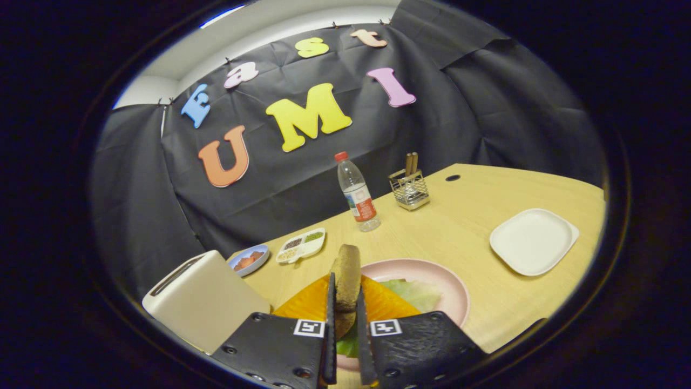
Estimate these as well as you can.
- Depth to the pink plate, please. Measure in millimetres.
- 159 millimeters
